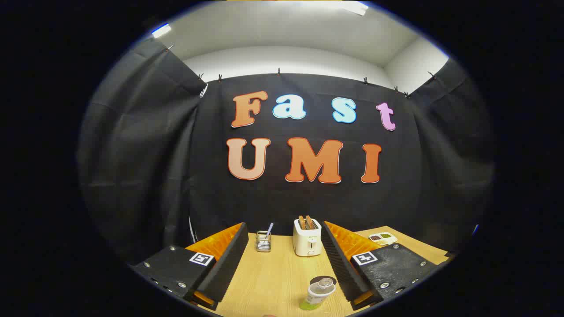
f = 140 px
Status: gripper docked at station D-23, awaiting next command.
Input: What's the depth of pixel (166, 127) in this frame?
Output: 695 millimeters.
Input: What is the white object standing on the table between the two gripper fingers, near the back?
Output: A white toaster
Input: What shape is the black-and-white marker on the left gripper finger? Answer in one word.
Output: Square
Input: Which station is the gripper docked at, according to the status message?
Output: The gripper is docked at station D-23.
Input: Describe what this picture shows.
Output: A fisheye view from a gripper shows a wooden table with a toaster and a few small items, in front of a black curtain with large colourful letters on it.
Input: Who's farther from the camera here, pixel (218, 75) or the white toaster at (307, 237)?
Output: Pixel (218, 75).
